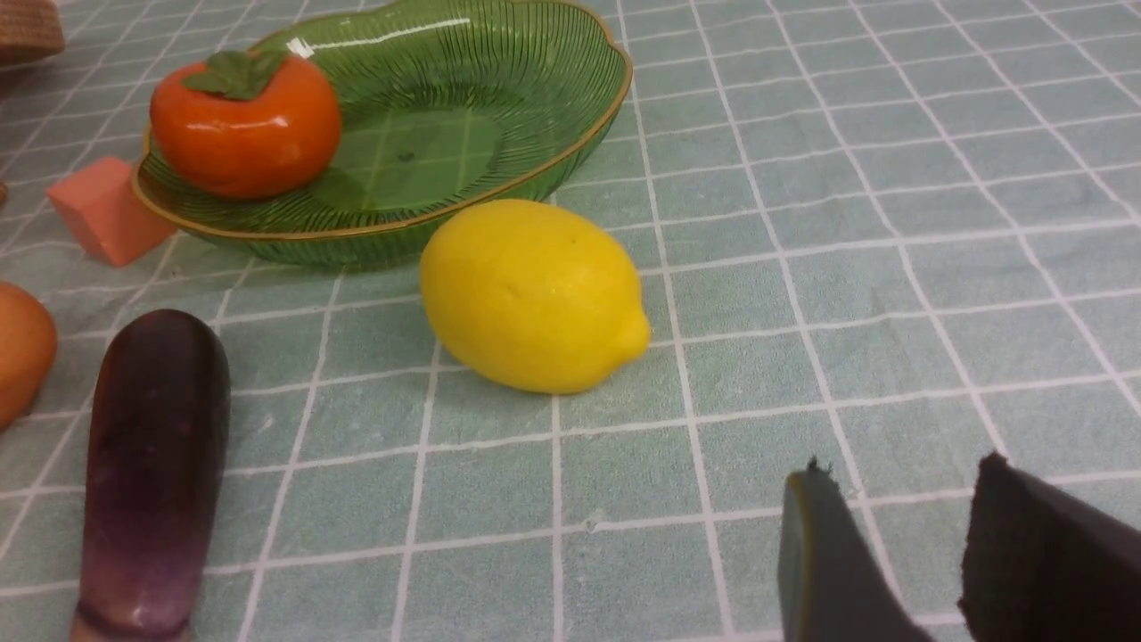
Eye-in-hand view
1. Fingers open to 4.4 in. Is the lemon at (529, 275) narrow enough for them? True or false?
True.
2. Look at the lemon at (529, 275): is the basket at (41, 41) to its left or its right in the photo?
left
3. With the wrist camera held in place, toward which side should the eggplant at (160, 411) be moved to centre it horizontally in the image?
right
4. Would you say the basket at (41, 41) is closer to the viewer than the eggplant at (160, 411), or farther from the viewer?
farther
5. If the robot picked up the lemon at (529, 275) and carried it to the basket at (41, 41), would that object end up farther from the camera or closer to it than where it started?
farther
6. Relative to the photo, should the lemon at (529, 275) be pushed down or up so it arrives at the eggplant at (160, 411)?
down
